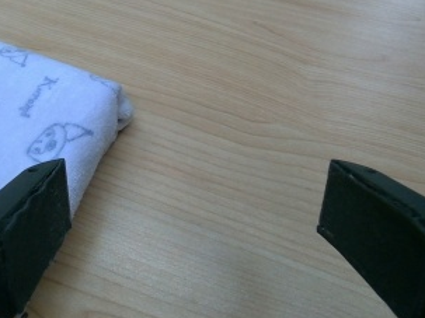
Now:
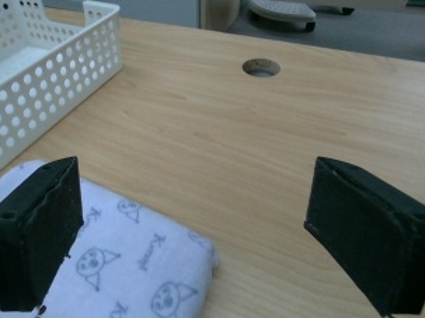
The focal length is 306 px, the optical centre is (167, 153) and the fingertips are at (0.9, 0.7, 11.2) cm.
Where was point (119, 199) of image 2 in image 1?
[4, 45]
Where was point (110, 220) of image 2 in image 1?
out of view
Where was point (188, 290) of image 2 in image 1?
[79, 130]
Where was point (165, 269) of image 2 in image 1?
[52, 111]
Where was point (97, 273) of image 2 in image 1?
out of view
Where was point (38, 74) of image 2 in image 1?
out of view
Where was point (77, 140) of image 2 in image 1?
out of view
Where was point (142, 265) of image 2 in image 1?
[24, 111]
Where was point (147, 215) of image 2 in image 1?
[39, 59]
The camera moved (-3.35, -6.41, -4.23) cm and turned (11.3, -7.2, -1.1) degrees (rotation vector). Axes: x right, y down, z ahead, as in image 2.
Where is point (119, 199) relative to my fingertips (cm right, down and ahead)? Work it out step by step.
Match in image 1: (4, 45)
Lens distortion: small
Corrected for the turn = (4, 45) rotated by (-11.3, 7.2, 1.1) degrees = (58, 111)
Shift in y = 111 - 199 = -88 px
Pixels from centre = 111 - 153 = -42 px
Depth = (focal length · move down - pixels from centre · move ahead) / shift = (306 · (-6.41) - (-42) · (-4.23)) / (-88) = (-1961.46 - 177.66) / (-88) = -2139.12 / (-88) = 24.3 cm
Right of the camera = (x - centre x) · depth / focal length = (119 - 167) · 24.3 / 306 = -3.8 cm
Down from the camera = (y - centre y) · depth / focal length = (199 - 153) · 24.3 / 306 = 3.7 cm
Offset = (right, down, depth) - fingertips = (-3.8, 3.7, 24.3) - (0.9, 0.7, 11.2) = (-4.7, 3.0, 13.1) cm
Is that point where the fingertips would close? no
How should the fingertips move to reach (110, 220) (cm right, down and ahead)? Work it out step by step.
Match in image 1: out of view, so can't triangulate
Estimated depth ≈ 22.5 cm
Right of the camera = (x - centre x) · depth / focal length = (110 - 167) · 22.5 / 306 = -4.2 cm
Down from the camera = (y - centre y) · depth / focal length = (220 - 153) · 22.5 / 306 = 4.9 cm
Offset = (right, down, depth) - fingertips = (-4.2, 4.9, 22.5) - (0.9, 0.7, 11.2) = (-5.1, 4.2, 11.3) cm
Is that point where the fingertips would close? no
